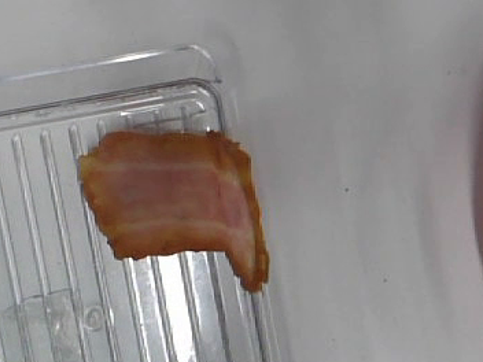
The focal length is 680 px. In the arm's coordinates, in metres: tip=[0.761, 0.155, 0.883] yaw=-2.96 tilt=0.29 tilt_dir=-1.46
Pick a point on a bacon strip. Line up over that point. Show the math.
Bacon strip: pixel (166, 194)
Where the gripper would land: (247, 230)
Error right in the picture: about -0.028 m
Error up in the picture: about -0.006 m (measured in the arm's xy plane; from this camera angle, the point appears above the landing spot)
Picture right, in the arm's axes = (cos(yaw), sin(yaw)) = (cos(-2.96), sin(-2.96)) = (-0.984, -0.181)
Picture up, in the arm's axes = (-sin(yaw), cos(yaw)) = (0.181, -0.984)
Move = error right * picture right + error up * picture up = -0.028 * (-0.984, -0.181) + (-0.006) * (0.181, -0.984) = (0.026, 0.011) m
New position = tip + move = (0.761, 0.155) + (0.026, 0.011) = (0.787, 0.166) m
Length of the move = sqrt(0.026^2 + 0.011^2) = 0.028 m
Lined up to begin with (within 0.02 m)? 0.028 >= 0.02, so no
